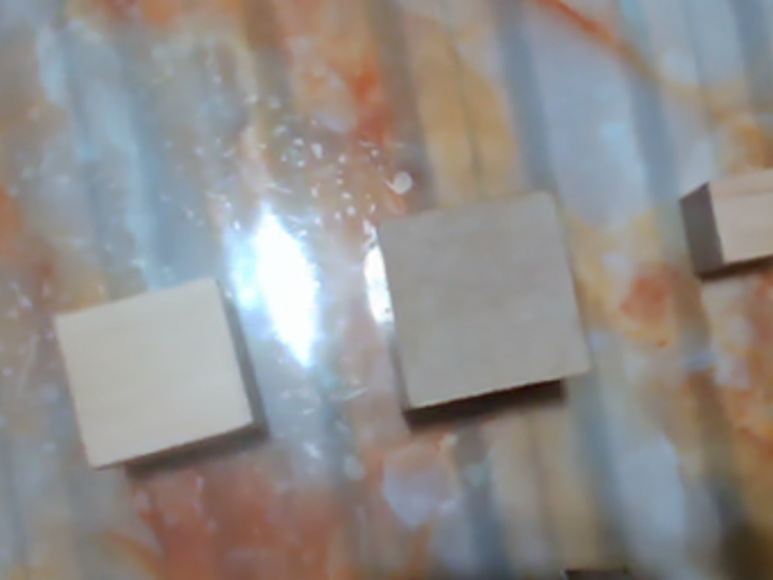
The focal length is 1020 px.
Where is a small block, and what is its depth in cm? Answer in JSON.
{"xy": [150, 354], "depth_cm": 31.3}
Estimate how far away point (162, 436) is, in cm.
31.2
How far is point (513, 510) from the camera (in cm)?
36.9
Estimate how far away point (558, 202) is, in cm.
37.8
